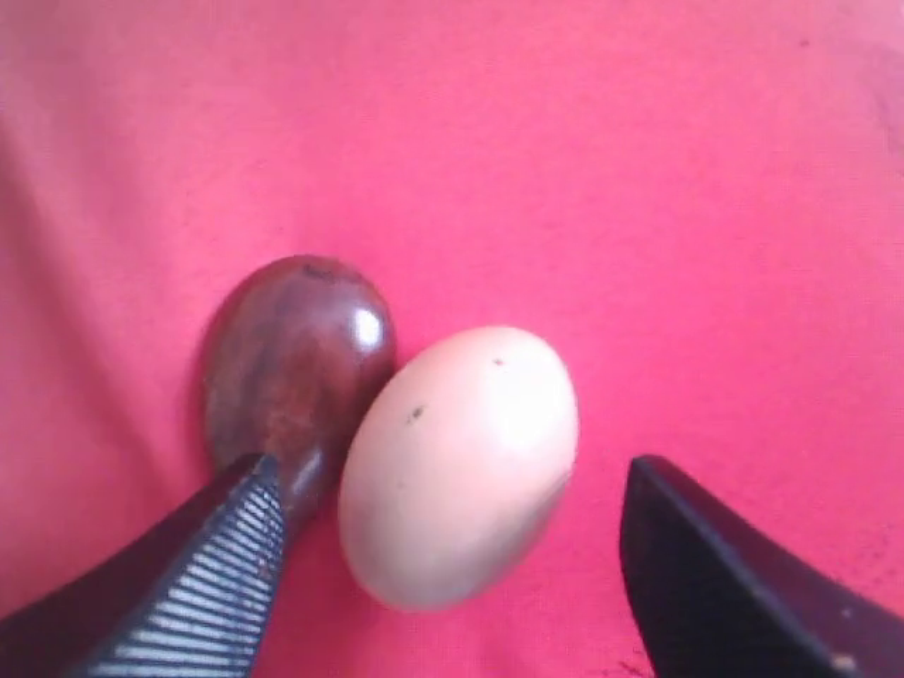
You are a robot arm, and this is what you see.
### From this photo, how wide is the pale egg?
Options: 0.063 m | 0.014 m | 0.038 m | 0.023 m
0.038 m

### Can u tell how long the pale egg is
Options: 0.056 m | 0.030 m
0.056 m

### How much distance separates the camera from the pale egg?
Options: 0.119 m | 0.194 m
0.119 m

